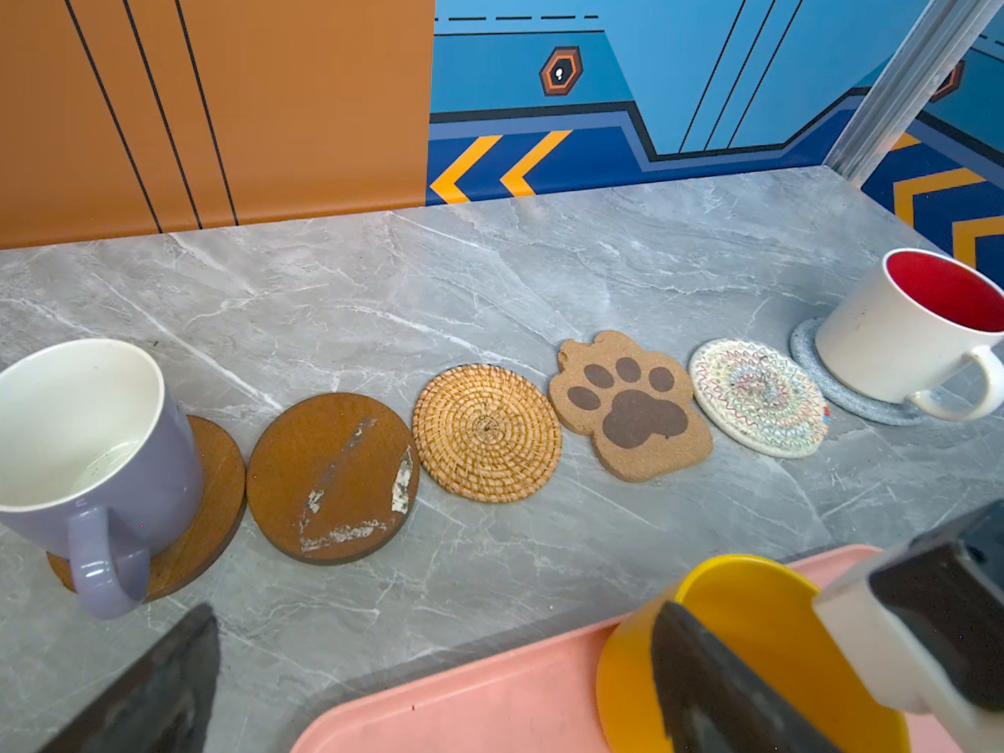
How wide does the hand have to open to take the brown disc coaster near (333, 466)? 10.6 cm
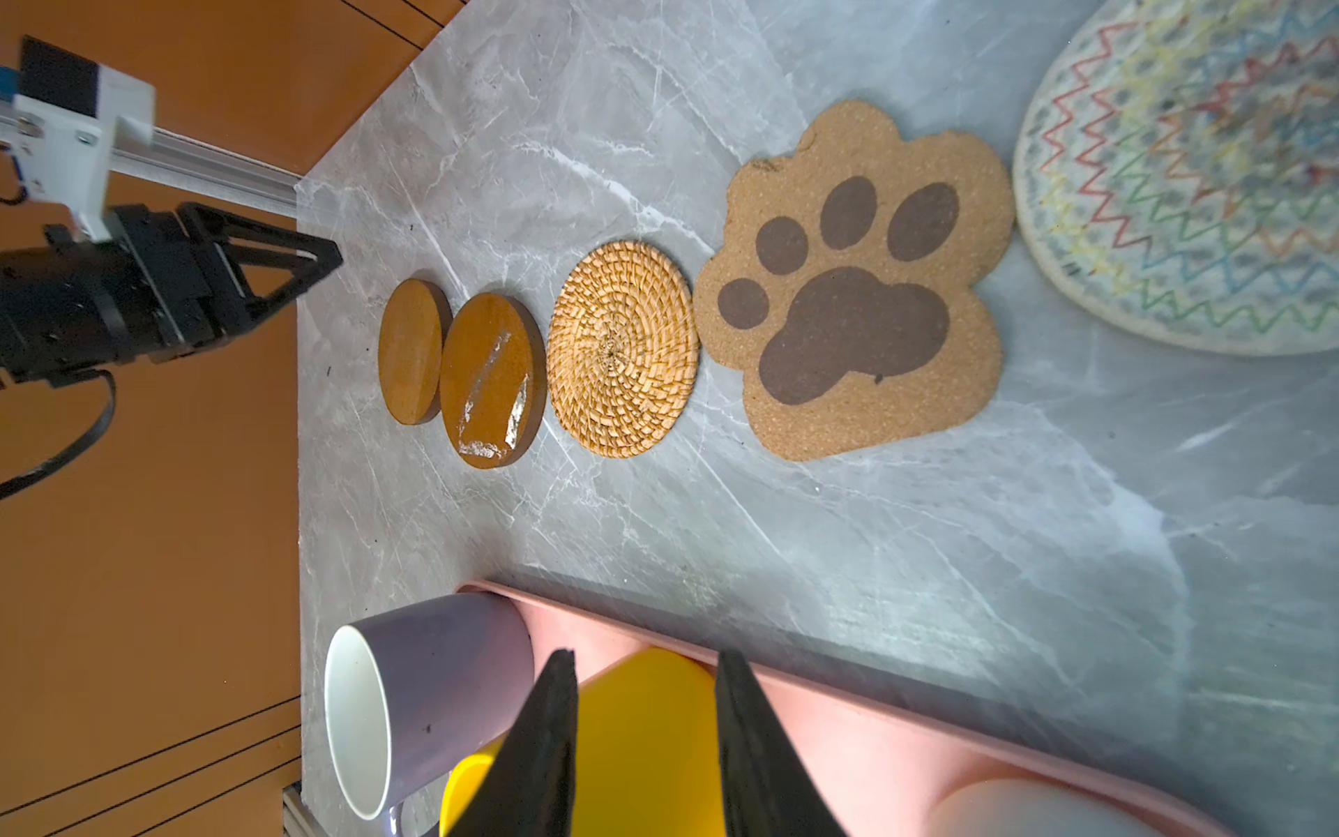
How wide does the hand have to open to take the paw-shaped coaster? 10.3 cm
